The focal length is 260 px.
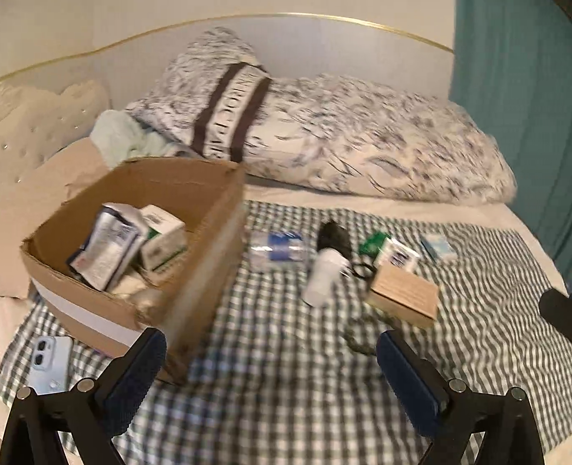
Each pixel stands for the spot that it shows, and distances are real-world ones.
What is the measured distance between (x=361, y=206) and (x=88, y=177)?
0.668 meters

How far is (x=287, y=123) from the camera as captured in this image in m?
0.547

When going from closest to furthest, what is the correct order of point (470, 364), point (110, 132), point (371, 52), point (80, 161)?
point (470, 364) → point (80, 161) → point (110, 132) → point (371, 52)

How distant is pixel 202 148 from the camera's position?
0.553 metres

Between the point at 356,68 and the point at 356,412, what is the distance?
1.334 meters

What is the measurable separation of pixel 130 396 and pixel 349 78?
940 millimetres

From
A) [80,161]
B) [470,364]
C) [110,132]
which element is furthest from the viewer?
[110,132]

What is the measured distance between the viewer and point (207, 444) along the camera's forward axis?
0.582 ft

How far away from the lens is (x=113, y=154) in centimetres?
53.9

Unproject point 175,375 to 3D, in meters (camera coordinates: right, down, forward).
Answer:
(-0.113, 0.145, 0.216)

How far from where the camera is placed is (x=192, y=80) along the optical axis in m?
0.639

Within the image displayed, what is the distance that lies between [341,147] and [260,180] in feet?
0.766

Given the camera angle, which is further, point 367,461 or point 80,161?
point 80,161

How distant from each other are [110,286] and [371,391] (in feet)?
1.183

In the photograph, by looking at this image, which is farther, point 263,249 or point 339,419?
point 263,249

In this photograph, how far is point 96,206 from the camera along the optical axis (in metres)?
0.321

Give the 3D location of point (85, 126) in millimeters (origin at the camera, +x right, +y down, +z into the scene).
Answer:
(-1110, -638, 1028)

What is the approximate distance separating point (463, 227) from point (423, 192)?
138mm

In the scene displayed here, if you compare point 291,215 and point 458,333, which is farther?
point 291,215

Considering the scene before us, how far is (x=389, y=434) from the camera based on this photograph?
194 millimetres

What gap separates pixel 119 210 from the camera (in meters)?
0.283

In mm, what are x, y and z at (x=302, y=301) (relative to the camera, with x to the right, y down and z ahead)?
(23, 97, 350)

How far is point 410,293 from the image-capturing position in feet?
1.101
